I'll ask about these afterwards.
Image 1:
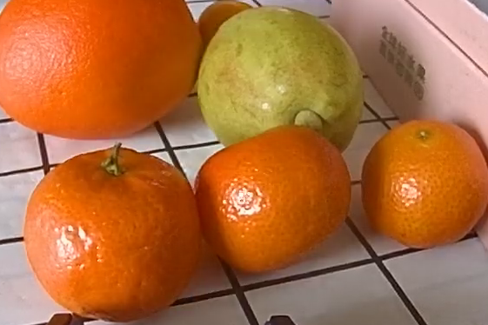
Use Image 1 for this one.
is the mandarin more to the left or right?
left

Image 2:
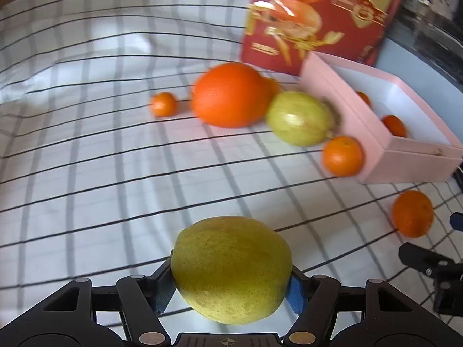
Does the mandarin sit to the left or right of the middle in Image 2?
right

